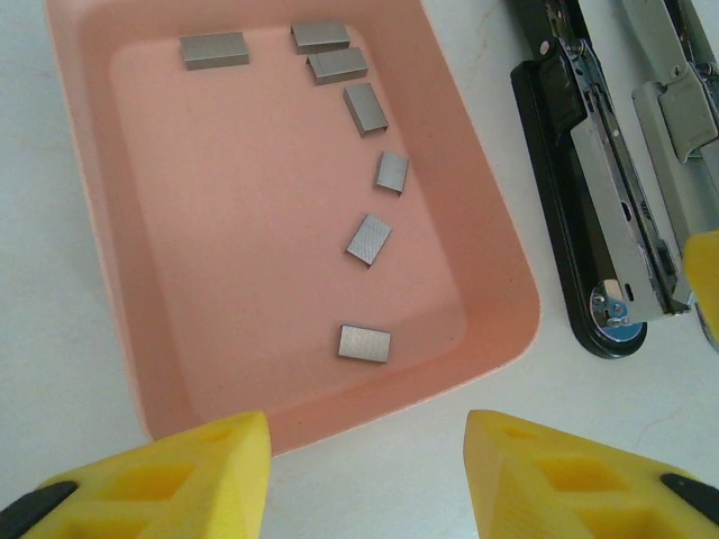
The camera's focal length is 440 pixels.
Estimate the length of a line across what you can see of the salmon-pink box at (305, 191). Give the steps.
Real span ≈ 13.0 cm
Endpoints: (98, 242), (481, 149)
Span in pixels = sqrt((481 - 98)^2 + (242 - 149)^2) = 394 px
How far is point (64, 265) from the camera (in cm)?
16.1
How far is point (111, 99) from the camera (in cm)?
17.8
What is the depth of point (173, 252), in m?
0.17
